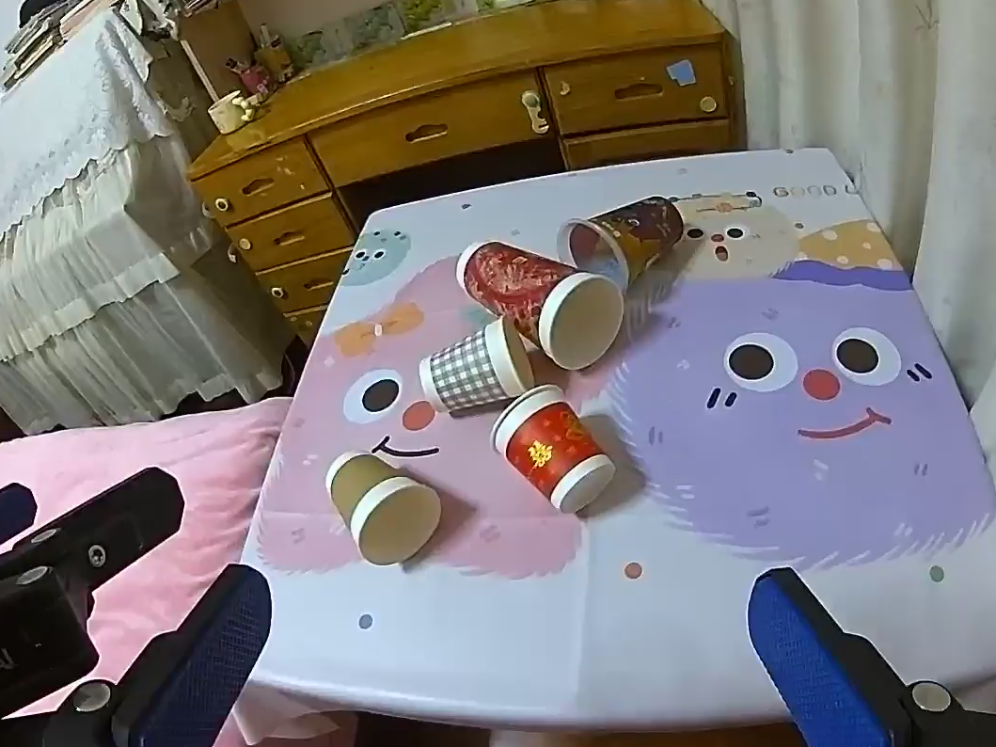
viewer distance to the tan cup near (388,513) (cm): 52.2
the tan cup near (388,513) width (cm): 7.7
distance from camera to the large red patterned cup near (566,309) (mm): 595
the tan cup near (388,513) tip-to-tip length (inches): 4.5
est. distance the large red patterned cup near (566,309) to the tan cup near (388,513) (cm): 27.2
